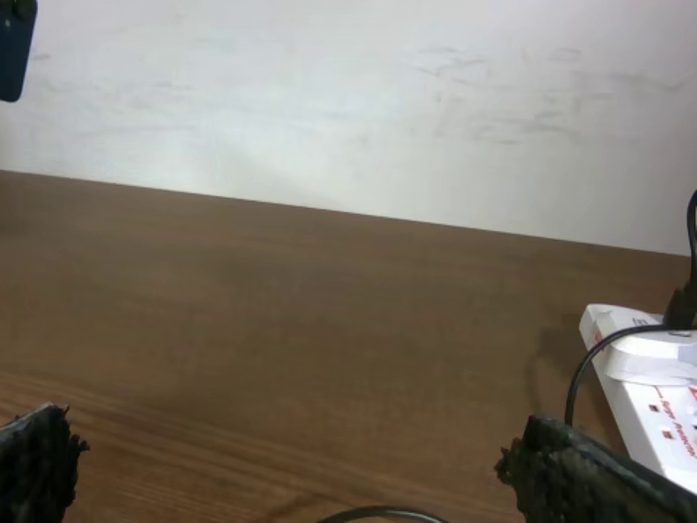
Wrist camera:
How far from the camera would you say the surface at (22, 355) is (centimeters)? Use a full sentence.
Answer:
Along the camera's viewing axis, the surface at (22, 355) is 34.2 cm out.
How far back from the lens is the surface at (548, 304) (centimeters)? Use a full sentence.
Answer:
The estimated depth of the surface at (548, 304) from the camera is 47.6 cm.
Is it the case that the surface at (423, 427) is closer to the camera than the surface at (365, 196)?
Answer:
Yes
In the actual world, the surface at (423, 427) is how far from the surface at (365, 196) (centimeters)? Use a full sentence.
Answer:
The segment joining the surface at (423, 427) and the surface at (365, 196) has a length of 35.9 cm.
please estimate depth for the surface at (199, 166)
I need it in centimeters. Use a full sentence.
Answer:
The picture puts the surface at (199, 166) at a depth of 63.8 cm.
